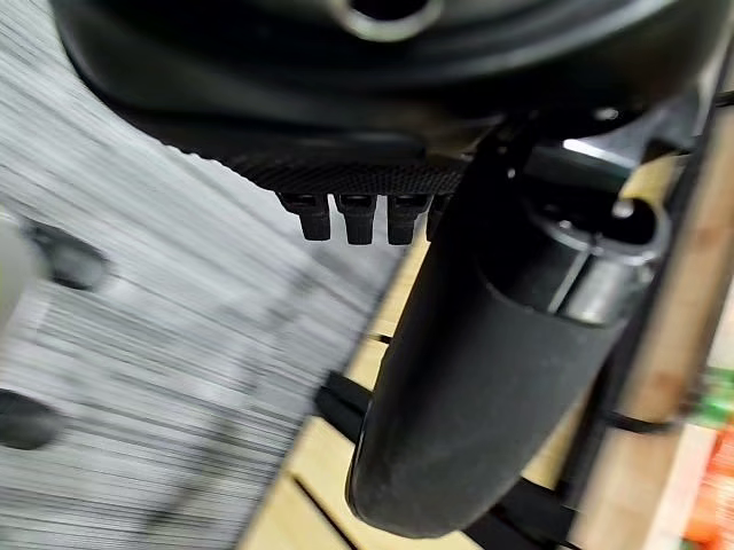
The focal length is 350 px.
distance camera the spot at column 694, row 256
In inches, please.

15.2

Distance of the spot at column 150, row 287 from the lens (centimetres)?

60.6

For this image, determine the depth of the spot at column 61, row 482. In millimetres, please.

561

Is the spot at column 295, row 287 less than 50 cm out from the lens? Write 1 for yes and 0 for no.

0

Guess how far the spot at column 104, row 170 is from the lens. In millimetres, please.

552

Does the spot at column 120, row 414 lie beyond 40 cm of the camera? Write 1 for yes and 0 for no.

1

